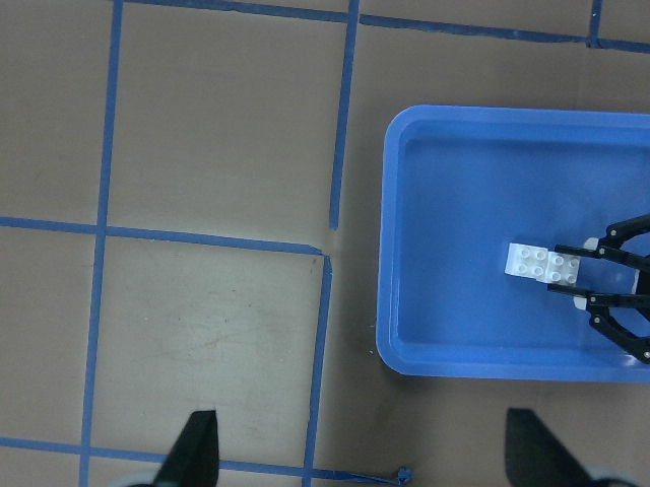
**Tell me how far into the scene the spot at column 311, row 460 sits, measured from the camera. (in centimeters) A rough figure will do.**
51 centimeters

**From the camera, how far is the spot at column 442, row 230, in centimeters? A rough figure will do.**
49 centimeters

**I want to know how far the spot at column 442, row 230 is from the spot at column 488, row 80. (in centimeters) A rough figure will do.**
16 centimeters

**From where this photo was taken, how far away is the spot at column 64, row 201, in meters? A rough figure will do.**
0.49 meters

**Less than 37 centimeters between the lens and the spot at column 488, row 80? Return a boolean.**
false

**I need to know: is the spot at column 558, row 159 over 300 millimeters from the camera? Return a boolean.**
true

